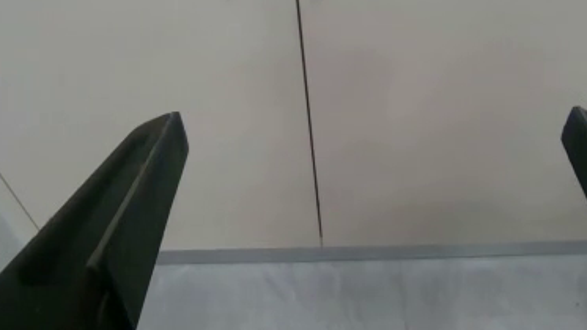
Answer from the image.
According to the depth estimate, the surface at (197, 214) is 68 centimetres from the camera.
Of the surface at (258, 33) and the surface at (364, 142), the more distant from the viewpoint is the surface at (364, 142).
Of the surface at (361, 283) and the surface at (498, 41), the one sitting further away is the surface at (361, 283).
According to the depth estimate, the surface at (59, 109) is 57 centimetres from the camera.
